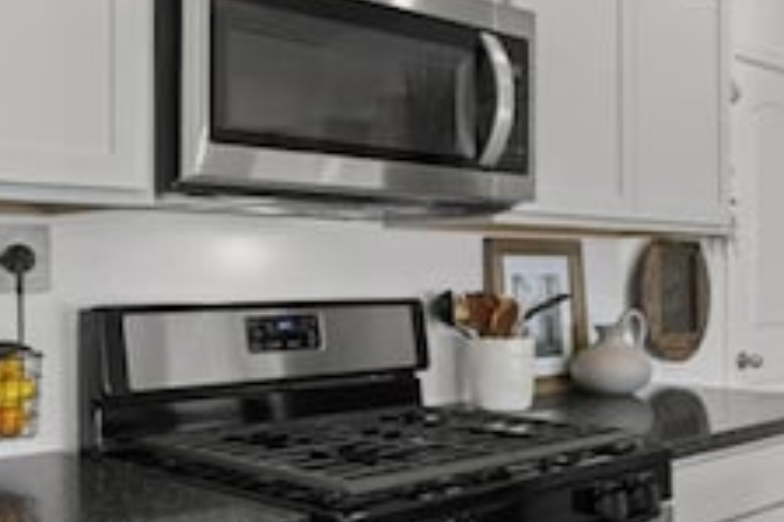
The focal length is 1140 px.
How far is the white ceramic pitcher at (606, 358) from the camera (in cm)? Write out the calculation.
Edges: (626, 310), (626, 396)
Real span ≈ 22.3 cm
Apparent span = 396 − 310 = 86 px
Distance = focal length × real span / apparent span = 1140 × 22.3 / 86 = 295.6 cm
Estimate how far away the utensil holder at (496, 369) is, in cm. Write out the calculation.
Edges: (458, 374), (535, 374)
Real span ≈ 17.7 cm
Apparent span = 535 − 458 = 77 px
Distance = focal length × real span / apparent span = 1140 × 17.7 / 77 = 262.1 cm
